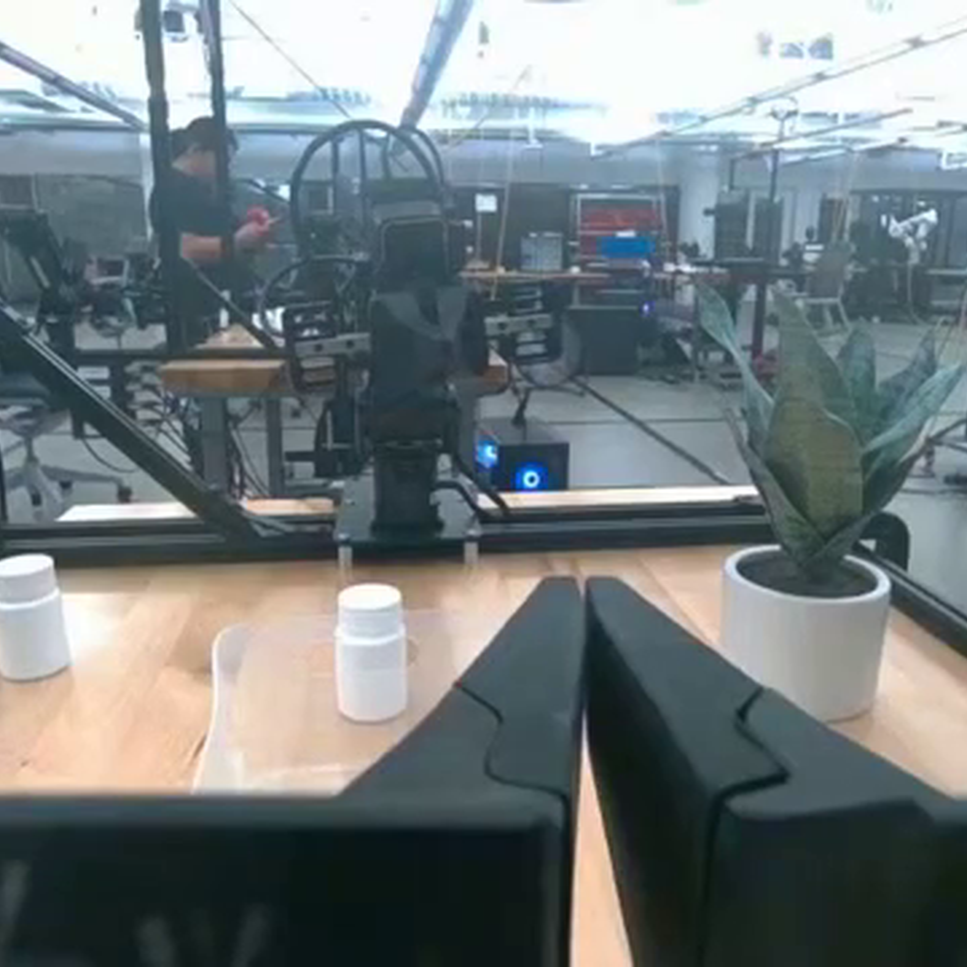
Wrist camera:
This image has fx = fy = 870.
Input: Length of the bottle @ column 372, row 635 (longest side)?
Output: ~7.6 cm
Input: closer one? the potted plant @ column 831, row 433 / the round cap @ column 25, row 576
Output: the potted plant
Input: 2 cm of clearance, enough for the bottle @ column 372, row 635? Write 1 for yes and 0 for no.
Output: 0
